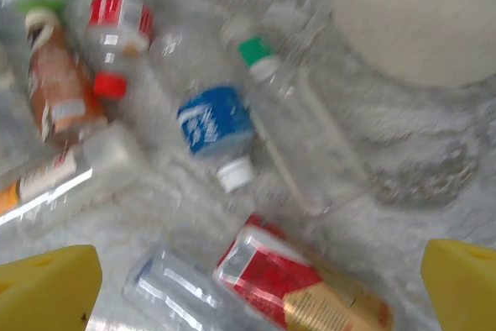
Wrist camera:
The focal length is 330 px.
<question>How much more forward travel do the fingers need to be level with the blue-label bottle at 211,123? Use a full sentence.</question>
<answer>The remaining forward travel before the fingers are even with the blue-label bottle at 211,123 is 190 mm.</answer>
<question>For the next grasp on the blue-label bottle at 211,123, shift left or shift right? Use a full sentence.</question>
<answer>Compared with the jaws, the blue-label bottle at 211,123 is off to the left.</answer>
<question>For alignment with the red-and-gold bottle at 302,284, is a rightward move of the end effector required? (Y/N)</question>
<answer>Y</answer>
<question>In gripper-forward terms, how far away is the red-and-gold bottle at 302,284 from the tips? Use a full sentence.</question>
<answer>The remaining forward travel before the fingers are even with the red-and-gold bottle at 302,284 is 106 mm.</answer>
